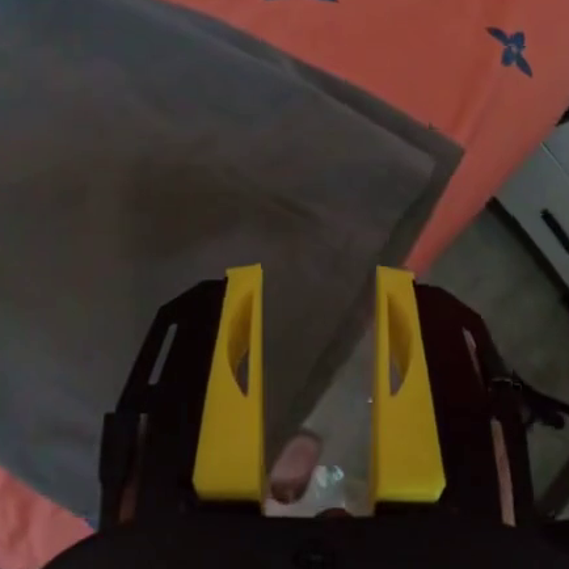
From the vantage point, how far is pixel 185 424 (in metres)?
0.072

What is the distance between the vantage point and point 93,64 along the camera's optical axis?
0.758ft

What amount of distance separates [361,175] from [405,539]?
0.757ft

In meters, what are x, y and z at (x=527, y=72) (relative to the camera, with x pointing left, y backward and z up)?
(-0.228, -0.263, 0.198)

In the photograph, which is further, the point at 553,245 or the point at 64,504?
the point at 553,245

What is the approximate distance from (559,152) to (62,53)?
2.688 ft

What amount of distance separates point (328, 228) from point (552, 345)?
115.6 cm

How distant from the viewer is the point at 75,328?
0.232 meters

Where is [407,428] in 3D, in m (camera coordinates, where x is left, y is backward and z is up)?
(-0.024, -0.068, -0.029)

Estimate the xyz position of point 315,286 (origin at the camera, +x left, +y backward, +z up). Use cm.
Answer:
(-2.0, -24.2, -0.1)

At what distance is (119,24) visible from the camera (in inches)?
9.11

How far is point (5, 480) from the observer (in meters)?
0.236

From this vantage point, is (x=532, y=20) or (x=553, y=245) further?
(x=553, y=245)

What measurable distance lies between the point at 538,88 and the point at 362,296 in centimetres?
27.1

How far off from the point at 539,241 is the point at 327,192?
0.926 metres

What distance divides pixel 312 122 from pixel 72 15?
9.03 inches

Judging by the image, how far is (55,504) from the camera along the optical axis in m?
0.242

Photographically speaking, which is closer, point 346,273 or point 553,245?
point 346,273

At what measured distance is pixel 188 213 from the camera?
23.6 centimetres

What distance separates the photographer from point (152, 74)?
23.4 cm

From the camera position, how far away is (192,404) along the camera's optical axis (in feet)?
0.247
